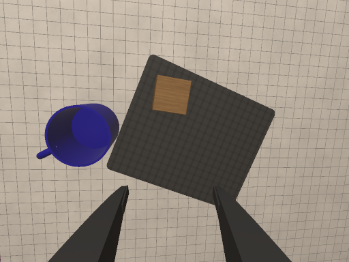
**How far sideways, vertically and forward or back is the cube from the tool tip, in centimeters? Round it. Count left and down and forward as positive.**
(+0, +0, +20)

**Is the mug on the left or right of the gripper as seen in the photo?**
left

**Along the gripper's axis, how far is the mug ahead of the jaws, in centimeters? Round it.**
21

